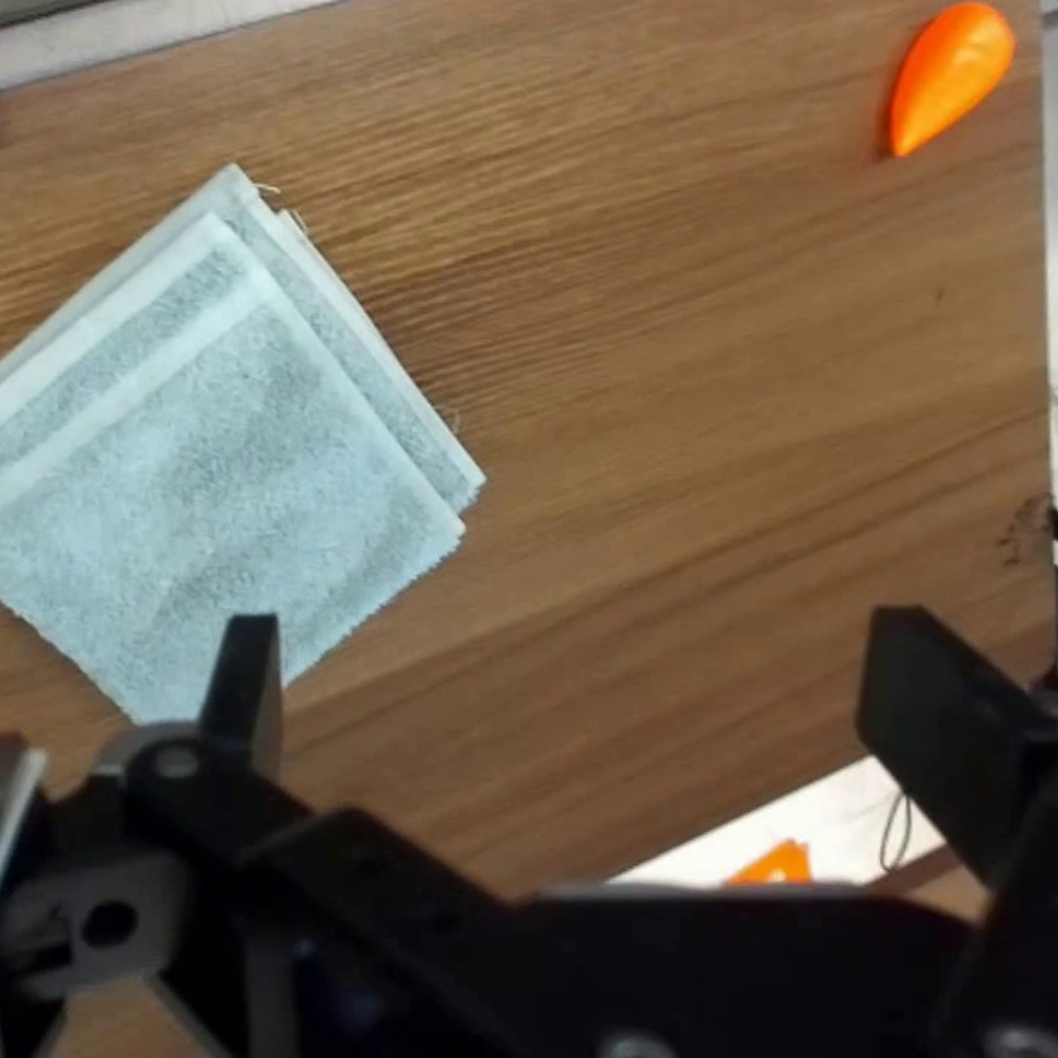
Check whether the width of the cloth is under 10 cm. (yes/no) No.
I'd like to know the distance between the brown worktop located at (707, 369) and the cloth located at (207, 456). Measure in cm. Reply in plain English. Going straight from the brown worktop to the cloth covers 23 cm.
